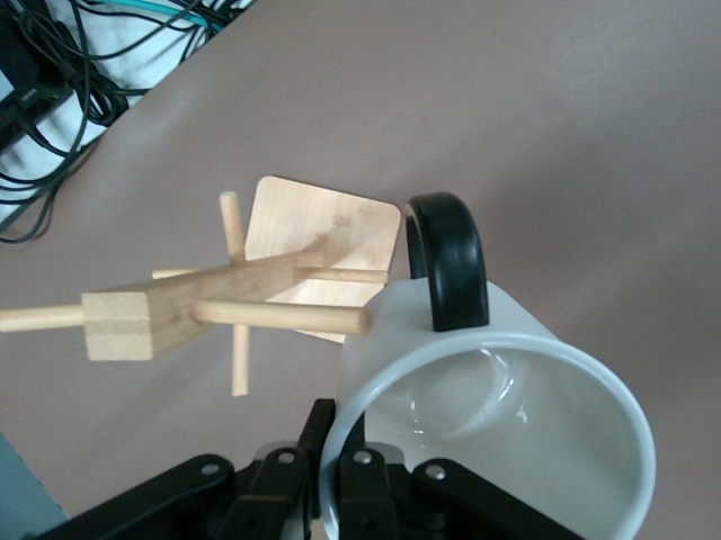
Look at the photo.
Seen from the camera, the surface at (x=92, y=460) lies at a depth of 547 mm.
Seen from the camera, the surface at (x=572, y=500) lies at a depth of 149 mm.
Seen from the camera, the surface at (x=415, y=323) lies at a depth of 134 mm.
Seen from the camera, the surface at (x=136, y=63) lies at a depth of 496 mm.
